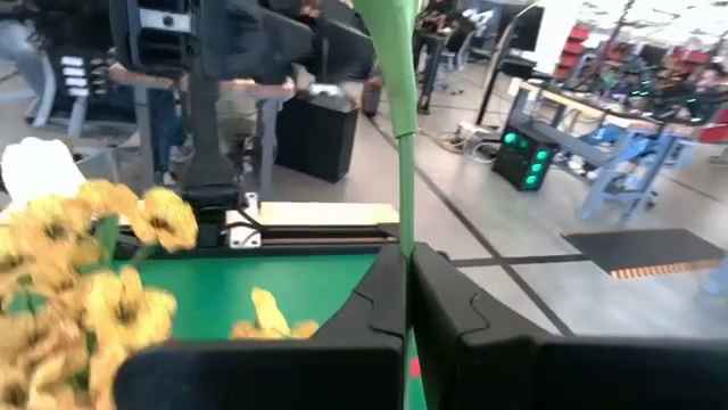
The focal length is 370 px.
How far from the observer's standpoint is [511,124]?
132.02 inches

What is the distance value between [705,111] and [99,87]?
13.417 feet

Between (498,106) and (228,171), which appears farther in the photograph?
(498,106)

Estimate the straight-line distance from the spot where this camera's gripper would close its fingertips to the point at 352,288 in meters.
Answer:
0.526

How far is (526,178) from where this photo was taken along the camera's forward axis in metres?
3.168

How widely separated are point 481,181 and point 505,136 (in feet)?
1.708

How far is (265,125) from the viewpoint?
6.355ft

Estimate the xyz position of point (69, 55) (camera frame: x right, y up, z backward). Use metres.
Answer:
(-1.266, 0.635, -1.581)

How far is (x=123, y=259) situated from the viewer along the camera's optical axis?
0.582 m

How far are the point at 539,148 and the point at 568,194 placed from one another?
0.618 m

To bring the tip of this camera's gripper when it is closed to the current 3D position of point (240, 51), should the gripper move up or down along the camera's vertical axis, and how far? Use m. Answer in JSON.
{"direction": "up", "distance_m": 0.111}

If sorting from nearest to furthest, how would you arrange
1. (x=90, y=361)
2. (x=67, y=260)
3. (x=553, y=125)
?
(x=90, y=361), (x=67, y=260), (x=553, y=125)

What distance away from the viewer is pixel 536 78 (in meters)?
3.499

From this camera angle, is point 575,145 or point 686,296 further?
point 575,145

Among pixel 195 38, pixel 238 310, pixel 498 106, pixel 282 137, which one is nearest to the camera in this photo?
pixel 195 38

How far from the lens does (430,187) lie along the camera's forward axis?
298.7cm

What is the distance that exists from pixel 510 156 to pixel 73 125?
319.0 cm

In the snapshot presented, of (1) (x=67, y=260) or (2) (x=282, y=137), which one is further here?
(2) (x=282, y=137)

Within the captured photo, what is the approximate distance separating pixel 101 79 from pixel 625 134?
3.261m

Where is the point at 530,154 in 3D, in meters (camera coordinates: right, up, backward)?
(1.417, 0.405, -3.102)

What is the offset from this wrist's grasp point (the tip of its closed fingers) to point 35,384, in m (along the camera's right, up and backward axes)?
(-0.138, -0.053, -0.034)

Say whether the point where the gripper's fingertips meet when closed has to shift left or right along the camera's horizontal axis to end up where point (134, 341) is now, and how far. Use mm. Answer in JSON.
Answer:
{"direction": "left", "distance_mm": 101}

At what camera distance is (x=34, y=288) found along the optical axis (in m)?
0.160

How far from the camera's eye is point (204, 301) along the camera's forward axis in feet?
1.781

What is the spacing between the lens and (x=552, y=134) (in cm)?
313.3

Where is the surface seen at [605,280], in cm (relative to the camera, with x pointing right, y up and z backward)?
(149.0, -48.0, -224.3)

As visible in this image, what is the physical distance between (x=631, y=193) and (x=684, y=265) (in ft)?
2.318
